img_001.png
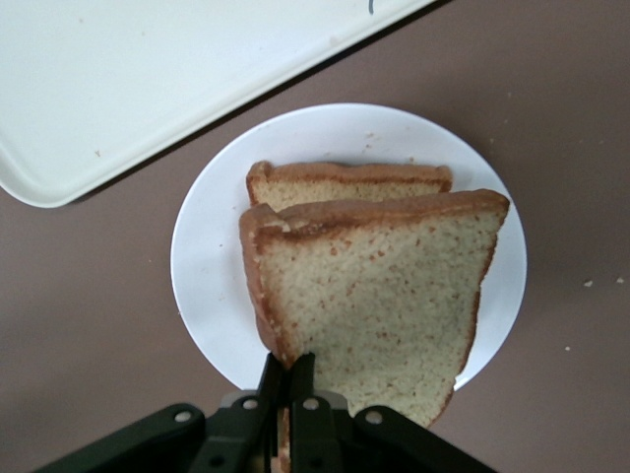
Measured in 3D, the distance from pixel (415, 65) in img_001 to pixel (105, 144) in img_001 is 20.7 centimeters.
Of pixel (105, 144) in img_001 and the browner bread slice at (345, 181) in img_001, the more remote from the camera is pixel (105, 144) in img_001.
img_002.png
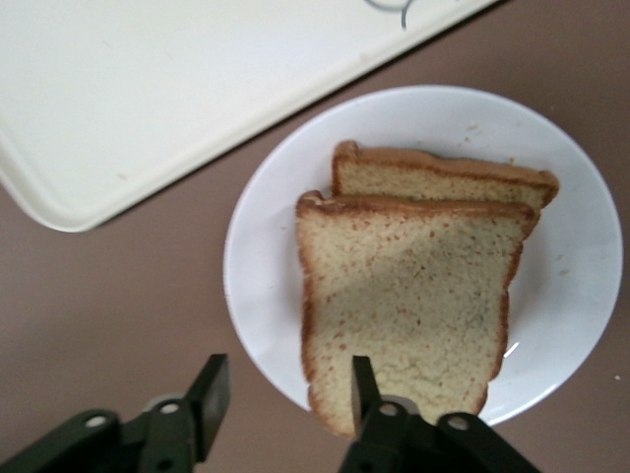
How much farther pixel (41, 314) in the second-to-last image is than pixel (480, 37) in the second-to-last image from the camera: 9.0 centimeters.
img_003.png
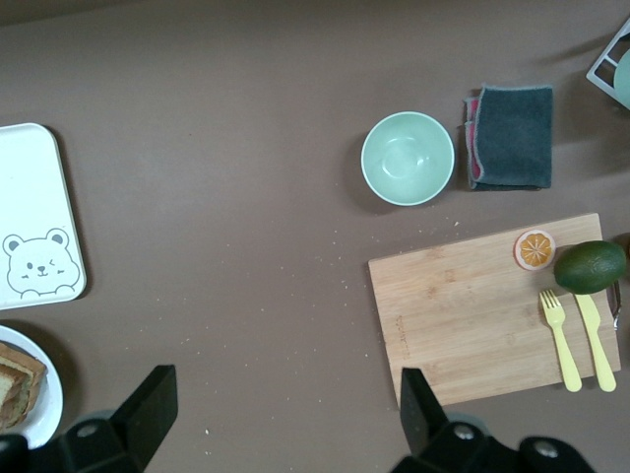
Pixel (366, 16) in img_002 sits 20.3 centimeters from the camera.
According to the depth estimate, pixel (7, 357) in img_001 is 32.8 centimeters from the camera.
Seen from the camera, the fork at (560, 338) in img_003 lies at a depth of 54.4 centimeters.
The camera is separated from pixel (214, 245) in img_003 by 56.9 centimeters.
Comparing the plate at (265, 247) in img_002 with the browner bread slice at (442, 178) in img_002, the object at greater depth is the plate.
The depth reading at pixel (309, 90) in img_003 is 53.9 centimeters.
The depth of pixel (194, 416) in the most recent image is 60.0 centimeters.
